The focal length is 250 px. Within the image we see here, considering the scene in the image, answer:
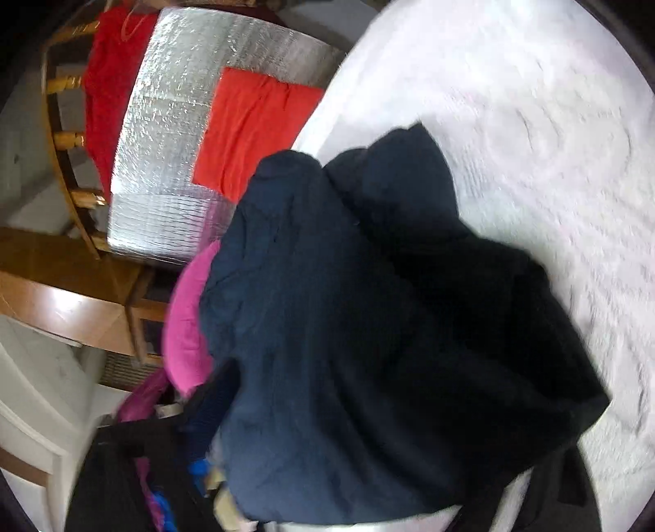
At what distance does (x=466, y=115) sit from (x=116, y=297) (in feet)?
3.678

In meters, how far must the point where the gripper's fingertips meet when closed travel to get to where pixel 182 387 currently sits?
0.549

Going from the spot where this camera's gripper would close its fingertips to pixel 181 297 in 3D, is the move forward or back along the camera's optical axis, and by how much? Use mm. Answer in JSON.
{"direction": "forward", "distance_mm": 365}

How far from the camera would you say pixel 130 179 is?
0.604 m

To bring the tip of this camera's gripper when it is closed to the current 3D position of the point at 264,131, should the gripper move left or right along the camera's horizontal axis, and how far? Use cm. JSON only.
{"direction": "left", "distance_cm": 16.8}

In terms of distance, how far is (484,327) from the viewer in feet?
0.296

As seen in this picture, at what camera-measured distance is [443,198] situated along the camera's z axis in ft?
0.396

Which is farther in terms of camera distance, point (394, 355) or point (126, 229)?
point (126, 229)

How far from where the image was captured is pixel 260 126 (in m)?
0.515

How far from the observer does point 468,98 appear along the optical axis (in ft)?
0.356

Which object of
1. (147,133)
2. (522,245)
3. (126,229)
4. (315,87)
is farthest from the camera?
(126,229)

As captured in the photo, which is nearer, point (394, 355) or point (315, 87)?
point (394, 355)

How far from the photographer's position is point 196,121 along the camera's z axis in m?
0.584

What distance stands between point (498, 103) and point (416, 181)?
0.247ft

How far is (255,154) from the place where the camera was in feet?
1.810

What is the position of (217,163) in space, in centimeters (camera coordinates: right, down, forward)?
(-34.1, -37.0, 62.9)

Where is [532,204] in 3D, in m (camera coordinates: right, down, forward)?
(0.087, -0.036, 0.079)

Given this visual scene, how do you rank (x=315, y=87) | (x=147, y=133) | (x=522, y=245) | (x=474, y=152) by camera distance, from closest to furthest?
(x=522, y=245)
(x=474, y=152)
(x=315, y=87)
(x=147, y=133)

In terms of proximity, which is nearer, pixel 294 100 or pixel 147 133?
pixel 294 100

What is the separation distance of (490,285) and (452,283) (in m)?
0.019

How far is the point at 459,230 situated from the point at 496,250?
2.5 centimetres

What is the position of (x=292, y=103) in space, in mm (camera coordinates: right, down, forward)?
(-94, -433, 470)

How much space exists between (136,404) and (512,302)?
1.082 meters

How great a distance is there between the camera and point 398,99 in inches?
6.88

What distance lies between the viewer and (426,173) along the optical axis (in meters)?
0.126

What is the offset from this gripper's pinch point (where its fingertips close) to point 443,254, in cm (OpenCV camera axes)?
(5.3, -5.2, -1.8)

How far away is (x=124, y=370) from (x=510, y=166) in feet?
17.266
